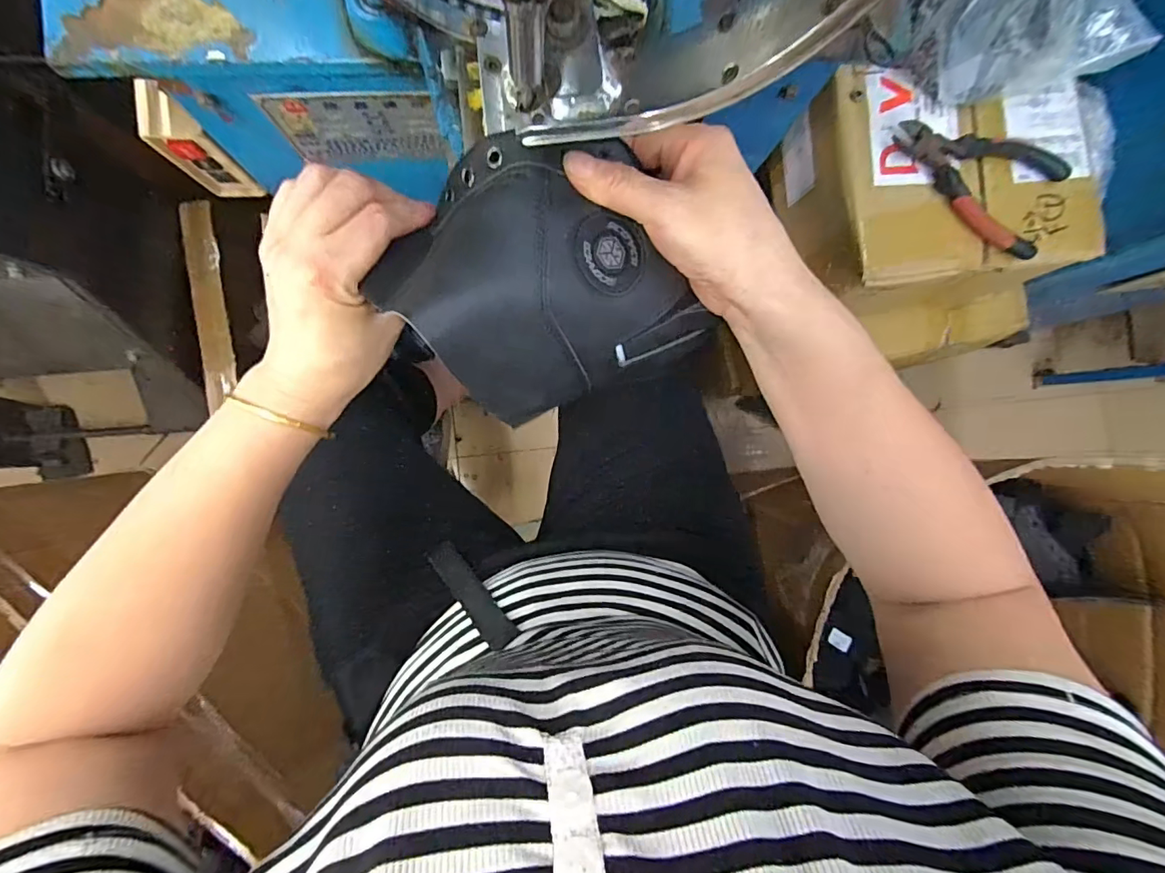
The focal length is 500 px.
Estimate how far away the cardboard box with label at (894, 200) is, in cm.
48.5
